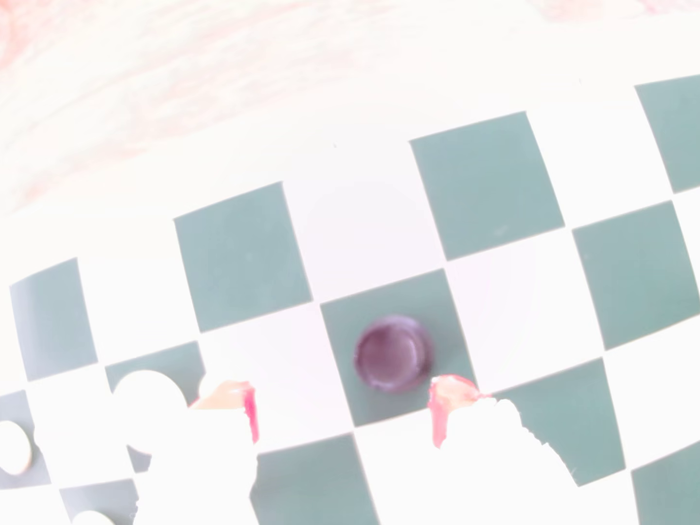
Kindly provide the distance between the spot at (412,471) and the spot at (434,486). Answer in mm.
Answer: 8
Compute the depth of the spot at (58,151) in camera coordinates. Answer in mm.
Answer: 190
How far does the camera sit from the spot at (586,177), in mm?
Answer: 166
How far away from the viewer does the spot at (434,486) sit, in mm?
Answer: 161
